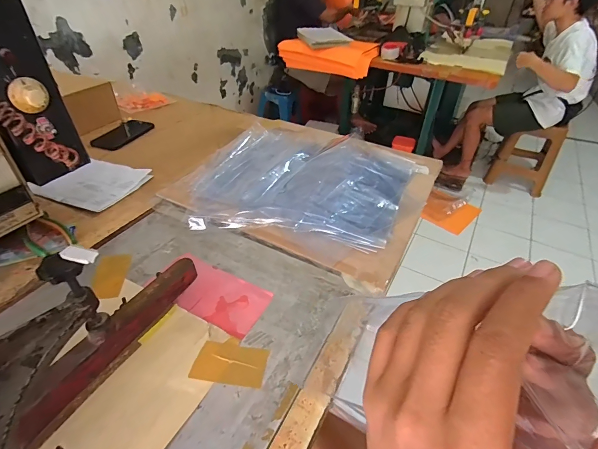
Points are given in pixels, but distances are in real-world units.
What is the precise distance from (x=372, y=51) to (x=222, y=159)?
1.677 m

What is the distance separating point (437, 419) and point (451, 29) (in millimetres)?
2475

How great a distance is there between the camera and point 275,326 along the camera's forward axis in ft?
1.405

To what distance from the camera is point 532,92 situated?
2.054 meters

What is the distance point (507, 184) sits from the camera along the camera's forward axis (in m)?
2.427

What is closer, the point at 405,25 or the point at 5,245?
the point at 5,245

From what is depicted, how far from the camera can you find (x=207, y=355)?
0.395 meters

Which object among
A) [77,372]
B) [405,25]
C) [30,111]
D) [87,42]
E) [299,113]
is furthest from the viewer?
[299,113]

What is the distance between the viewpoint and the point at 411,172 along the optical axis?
2.373ft

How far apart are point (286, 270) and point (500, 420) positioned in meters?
0.393

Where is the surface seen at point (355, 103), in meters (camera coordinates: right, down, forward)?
(0.421, -0.893, 2.406)

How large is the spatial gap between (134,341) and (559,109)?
8.476 feet

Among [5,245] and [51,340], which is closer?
[51,340]

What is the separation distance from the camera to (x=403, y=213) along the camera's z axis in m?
0.610

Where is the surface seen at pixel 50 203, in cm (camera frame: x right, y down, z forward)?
(-47.3, -4.0, 62.1)

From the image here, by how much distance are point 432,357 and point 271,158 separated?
64.3 centimetres

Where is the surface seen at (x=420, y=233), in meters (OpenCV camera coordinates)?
(0.730, 0.054, 1.951)

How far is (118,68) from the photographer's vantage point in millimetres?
1654

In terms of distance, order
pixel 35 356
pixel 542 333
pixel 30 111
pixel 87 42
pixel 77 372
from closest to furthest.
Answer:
pixel 542 333 → pixel 35 356 → pixel 77 372 → pixel 30 111 → pixel 87 42

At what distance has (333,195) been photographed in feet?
1.999

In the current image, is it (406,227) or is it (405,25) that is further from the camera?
(405,25)

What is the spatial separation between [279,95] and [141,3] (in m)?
1.015

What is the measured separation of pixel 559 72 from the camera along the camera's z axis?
1.815 m
